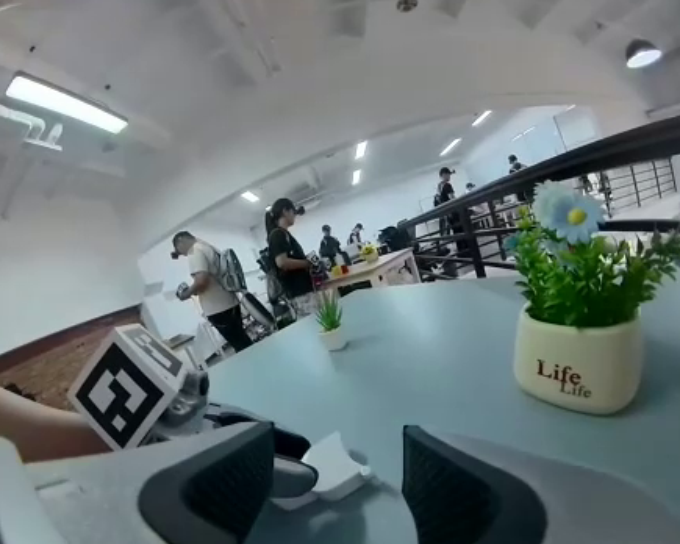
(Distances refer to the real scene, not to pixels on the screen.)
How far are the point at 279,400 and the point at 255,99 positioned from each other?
3.382 meters

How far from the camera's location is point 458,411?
0.638 feet

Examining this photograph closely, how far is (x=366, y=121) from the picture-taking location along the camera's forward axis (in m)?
2.637

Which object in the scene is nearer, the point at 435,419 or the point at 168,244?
the point at 435,419

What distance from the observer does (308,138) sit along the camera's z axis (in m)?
2.651

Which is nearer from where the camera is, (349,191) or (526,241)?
(526,241)

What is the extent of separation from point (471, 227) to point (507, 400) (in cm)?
134.7

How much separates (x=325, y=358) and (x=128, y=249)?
12.454 feet

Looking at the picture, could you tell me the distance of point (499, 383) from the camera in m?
0.206

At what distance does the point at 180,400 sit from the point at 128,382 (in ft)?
0.148

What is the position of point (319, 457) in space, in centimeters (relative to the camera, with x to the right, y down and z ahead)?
(-1.8, 16.7, 17.4)

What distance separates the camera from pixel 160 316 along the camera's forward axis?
2.942m

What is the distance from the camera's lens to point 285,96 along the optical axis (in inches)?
101.47

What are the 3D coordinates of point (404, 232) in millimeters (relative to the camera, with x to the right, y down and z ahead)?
(754, -482, 2773)

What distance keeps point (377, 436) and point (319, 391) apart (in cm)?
14.8

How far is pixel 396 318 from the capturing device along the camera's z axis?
523mm

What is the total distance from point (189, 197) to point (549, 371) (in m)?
3.471

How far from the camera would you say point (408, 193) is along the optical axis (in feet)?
17.202

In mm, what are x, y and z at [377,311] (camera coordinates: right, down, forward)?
(100, 105, 618)

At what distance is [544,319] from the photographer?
16.1 centimetres

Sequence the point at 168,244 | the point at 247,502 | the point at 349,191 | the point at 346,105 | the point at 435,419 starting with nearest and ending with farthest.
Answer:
the point at 247,502 < the point at 435,419 < the point at 346,105 < the point at 168,244 < the point at 349,191

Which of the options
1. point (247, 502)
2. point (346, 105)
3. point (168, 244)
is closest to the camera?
point (247, 502)

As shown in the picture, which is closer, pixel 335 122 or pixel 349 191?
pixel 335 122
